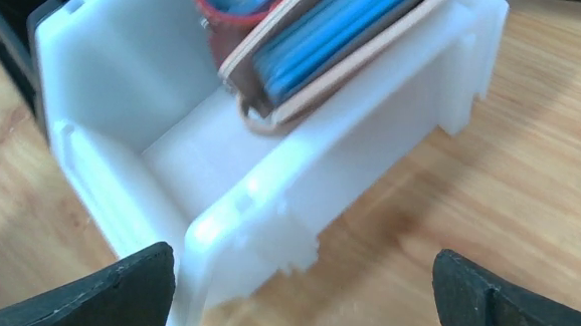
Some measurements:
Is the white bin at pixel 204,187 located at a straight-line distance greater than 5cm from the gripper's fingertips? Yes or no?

yes

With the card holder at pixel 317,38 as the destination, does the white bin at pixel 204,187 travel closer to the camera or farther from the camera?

closer

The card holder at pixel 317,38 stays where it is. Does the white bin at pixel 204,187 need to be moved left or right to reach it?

right

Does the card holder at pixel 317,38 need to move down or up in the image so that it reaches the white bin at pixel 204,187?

down

